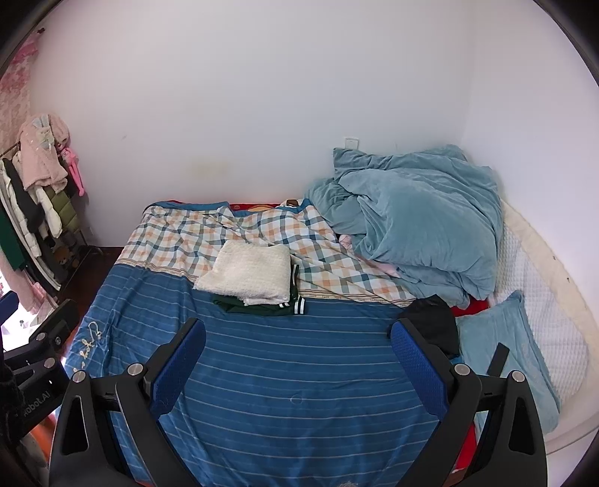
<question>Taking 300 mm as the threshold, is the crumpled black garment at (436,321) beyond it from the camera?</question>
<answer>yes</answer>
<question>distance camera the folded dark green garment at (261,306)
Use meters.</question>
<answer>I'd say 0.906 m.</answer>
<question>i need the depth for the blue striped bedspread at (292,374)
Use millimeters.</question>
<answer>It's roughly 713 mm from the lens.</answer>
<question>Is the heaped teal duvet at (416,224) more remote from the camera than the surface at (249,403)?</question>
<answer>yes</answer>
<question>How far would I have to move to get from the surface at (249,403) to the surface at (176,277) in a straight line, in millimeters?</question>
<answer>They're about 680 mm apart.</answer>
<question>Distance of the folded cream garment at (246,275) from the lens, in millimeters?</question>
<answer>949 mm, roughly.</answer>
